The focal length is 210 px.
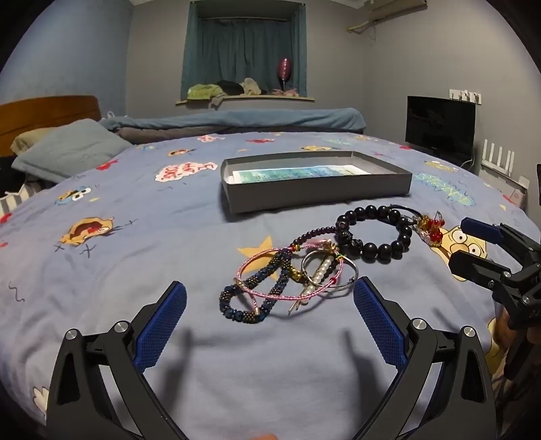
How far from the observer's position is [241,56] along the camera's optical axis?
2.19 m

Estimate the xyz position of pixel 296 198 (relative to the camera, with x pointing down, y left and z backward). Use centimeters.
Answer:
(-3.1, -3.0, -24.8)

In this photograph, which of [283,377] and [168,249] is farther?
[168,249]

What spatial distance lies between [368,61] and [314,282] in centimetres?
290.5

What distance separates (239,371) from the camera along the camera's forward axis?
99 millimetres

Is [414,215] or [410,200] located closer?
[414,215]

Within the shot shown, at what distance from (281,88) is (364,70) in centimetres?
119.6

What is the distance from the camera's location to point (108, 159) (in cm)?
67.3

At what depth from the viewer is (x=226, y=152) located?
24.56 inches

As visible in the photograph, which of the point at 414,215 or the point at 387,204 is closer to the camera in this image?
the point at 414,215

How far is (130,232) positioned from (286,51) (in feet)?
10.36

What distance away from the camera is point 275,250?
0.600ft

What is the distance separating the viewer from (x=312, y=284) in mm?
153

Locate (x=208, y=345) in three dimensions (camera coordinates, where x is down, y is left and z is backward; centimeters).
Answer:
(7.8, 4.0, -11.3)

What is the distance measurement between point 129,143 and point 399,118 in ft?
7.69

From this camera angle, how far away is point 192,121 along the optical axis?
42.68 inches

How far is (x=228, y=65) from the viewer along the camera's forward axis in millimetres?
2226
